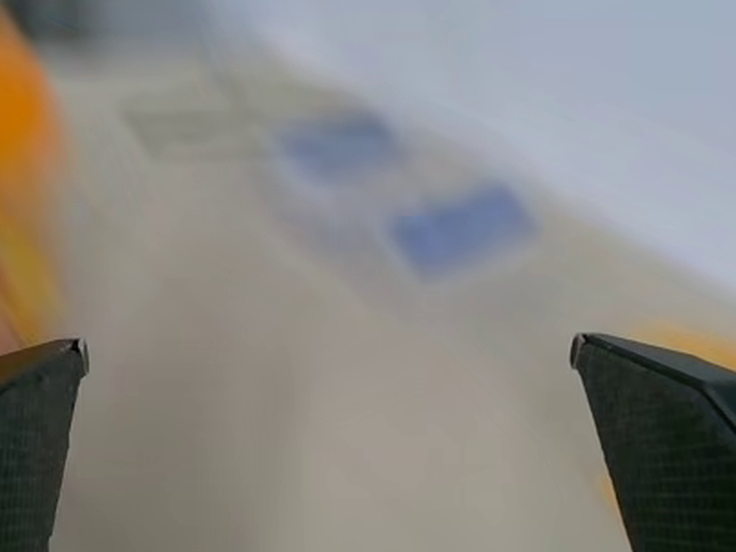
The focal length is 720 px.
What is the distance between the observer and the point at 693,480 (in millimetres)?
78

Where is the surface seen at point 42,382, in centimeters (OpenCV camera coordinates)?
(-4.0, 1.3, 8.4)

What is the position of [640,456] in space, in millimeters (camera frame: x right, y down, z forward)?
(33, 22, 90)

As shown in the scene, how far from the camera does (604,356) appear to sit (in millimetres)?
102

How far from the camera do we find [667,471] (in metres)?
0.083

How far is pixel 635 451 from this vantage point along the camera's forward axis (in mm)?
92

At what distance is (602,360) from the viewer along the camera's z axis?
0.102m

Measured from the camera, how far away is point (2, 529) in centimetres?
7.0

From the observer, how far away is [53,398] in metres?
0.089

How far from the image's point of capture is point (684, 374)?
0.266 ft

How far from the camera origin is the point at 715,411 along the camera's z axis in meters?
0.074
